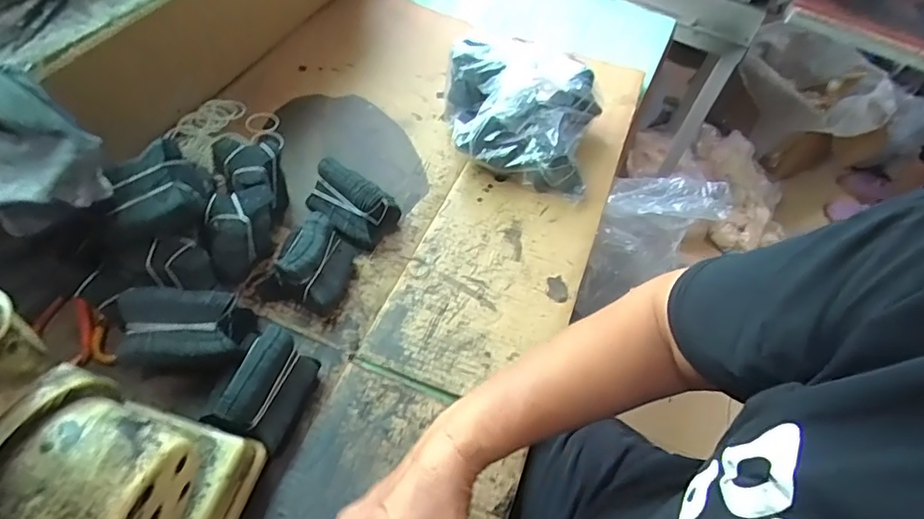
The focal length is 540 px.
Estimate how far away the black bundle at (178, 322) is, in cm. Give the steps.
Edges: (123, 326), (256, 331)
Physical size ~ 12.4 cm
Size in the image = sqrt((256 - 123)**2 + (331 - 326)**2) = 133 px
Depth = focal length * physical size / size in the image = 540 * 12.4 / 133 = 50.3 cm
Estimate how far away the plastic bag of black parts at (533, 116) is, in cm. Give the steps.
Edges: (445, 110), (602, 110)
Physical size ~ 21.7 cm
Size in the image = 602 - 445 = 157 px
Depth = focal length * physical size / size in the image = 540 * 21.7 / 157 = 74.6 cm
